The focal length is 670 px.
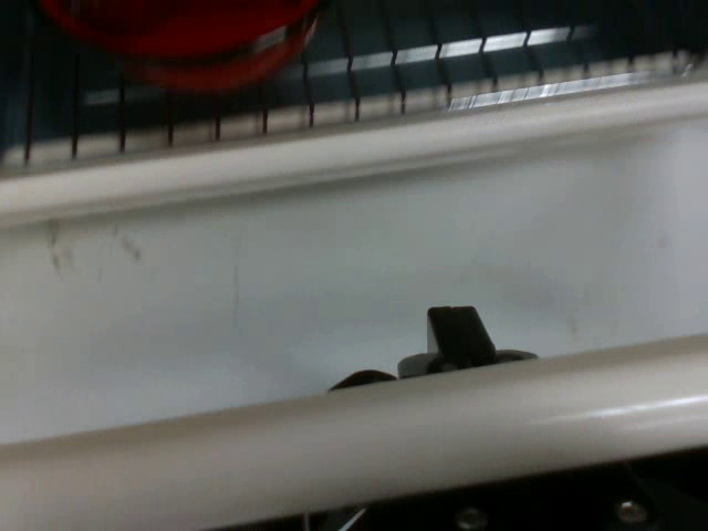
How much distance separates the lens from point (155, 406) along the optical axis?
1.034 ft

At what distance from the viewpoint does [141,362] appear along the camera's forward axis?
0.322 meters

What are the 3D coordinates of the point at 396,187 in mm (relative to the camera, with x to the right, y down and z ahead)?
(22, -41, 352)

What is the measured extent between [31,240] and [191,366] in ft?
0.348

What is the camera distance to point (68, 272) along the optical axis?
0.335 meters

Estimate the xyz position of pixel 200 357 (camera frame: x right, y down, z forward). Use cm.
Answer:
(-7.4, 4.5, 32.3)

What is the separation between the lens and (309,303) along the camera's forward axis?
0.332m

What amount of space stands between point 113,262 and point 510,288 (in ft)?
0.654

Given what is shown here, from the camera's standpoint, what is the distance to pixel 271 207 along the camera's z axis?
34.7 cm

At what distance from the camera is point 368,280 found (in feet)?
1.103

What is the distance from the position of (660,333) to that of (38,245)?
31.3cm

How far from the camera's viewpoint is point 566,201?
1.154 ft

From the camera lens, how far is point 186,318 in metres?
0.329

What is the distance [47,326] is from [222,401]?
9.3cm

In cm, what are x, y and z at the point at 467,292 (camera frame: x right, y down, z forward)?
(5.6, 1.4, 33.5)

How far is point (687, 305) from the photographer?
0.336 m

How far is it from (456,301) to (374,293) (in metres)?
0.041

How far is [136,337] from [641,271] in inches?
9.94
